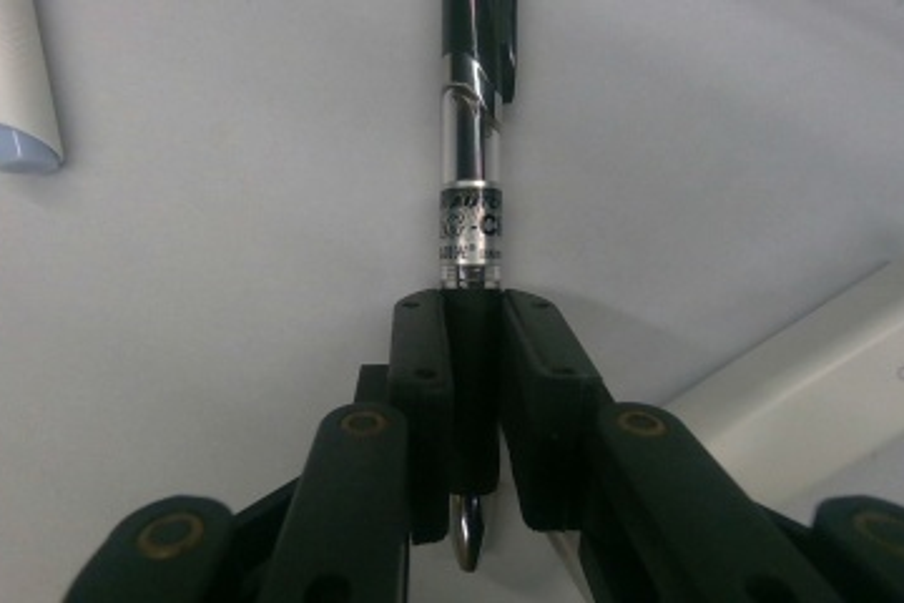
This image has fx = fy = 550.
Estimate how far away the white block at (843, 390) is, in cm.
8.9
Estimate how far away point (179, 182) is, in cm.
11.1
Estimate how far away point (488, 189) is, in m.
0.09
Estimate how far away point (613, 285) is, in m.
0.11
